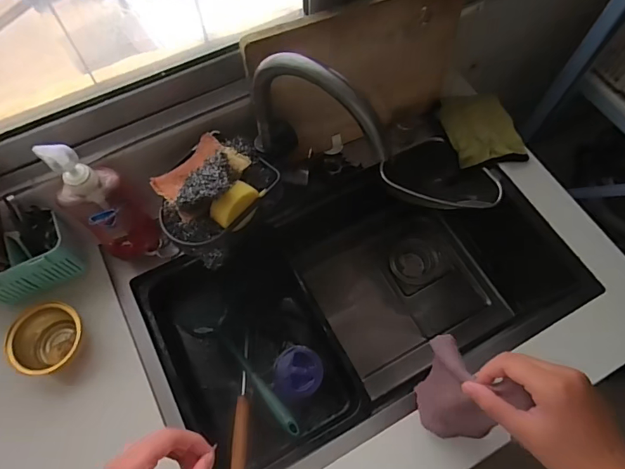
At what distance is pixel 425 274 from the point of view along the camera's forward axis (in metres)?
0.96

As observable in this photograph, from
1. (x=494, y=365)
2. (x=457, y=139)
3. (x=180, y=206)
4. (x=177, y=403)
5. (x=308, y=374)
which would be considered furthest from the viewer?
(x=457, y=139)

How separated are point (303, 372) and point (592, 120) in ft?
2.84

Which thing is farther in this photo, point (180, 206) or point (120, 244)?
point (120, 244)

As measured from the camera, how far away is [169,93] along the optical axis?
0.60 m

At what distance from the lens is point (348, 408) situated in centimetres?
67.6

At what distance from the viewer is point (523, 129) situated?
980 mm

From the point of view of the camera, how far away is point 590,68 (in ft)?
2.79

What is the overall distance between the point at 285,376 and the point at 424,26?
0.59m

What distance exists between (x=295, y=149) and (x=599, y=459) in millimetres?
516

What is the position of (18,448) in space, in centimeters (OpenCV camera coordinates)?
(-51.7, 37.5, 76.6)

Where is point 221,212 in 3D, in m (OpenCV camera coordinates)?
(-0.120, -0.030, 0.575)

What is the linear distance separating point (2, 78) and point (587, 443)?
1.00 m

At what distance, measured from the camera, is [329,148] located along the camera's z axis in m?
0.76

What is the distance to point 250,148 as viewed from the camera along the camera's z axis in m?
0.63

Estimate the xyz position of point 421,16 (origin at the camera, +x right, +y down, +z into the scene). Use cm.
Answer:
(16.1, -32.4, 64.7)

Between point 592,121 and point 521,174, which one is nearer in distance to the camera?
point 521,174

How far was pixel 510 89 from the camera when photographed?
0.94 meters

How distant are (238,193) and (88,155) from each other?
20.6 cm

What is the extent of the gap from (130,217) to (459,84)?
2.043ft

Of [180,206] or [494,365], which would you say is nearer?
[494,365]

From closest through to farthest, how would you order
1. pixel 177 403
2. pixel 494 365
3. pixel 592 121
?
1. pixel 494 365
2. pixel 177 403
3. pixel 592 121

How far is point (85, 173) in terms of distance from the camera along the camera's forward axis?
54.4cm
